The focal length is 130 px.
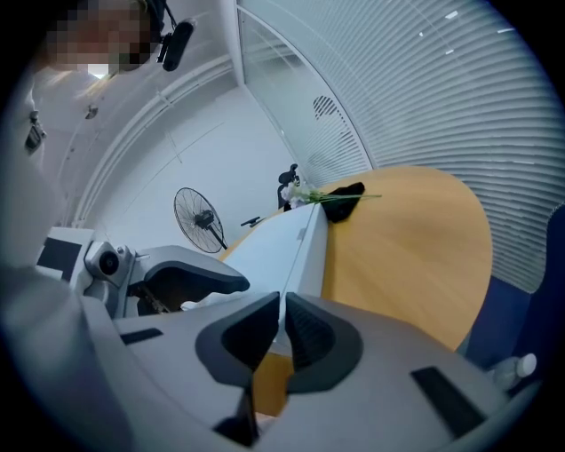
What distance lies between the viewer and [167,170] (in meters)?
1.582

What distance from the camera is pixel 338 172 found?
0.938m

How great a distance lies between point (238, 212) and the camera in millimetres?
1824

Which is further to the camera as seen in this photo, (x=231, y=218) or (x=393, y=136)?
(x=231, y=218)

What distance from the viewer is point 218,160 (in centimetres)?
164.8

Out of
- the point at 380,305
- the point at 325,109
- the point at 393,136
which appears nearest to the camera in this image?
the point at 380,305

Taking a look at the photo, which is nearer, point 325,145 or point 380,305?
point 380,305

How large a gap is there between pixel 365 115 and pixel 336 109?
190 mm

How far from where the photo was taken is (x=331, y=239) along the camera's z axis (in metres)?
0.276

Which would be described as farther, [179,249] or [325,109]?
[325,109]

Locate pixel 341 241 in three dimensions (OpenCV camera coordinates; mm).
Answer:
(117, 32, 250)

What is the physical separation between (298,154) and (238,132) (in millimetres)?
940

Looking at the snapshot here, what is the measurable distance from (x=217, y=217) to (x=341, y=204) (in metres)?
1.345

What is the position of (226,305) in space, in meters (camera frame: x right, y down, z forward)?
(-0.035, 0.050, 0.073)

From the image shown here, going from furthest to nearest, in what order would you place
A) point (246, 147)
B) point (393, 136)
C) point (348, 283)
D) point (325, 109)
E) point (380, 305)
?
point (246, 147)
point (325, 109)
point (393, 136)
point (348, 283)
point (380, 305)

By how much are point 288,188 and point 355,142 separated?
0.531 meters

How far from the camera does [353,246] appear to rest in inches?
8.66

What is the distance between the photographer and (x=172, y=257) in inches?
4.26

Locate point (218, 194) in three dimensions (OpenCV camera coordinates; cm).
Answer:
(-90.1, -43.3, 174.6)

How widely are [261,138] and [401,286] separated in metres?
2.000

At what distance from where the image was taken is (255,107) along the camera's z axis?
151.0 centimetres

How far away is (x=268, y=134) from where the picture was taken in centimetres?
159.7

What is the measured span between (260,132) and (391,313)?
2.060m
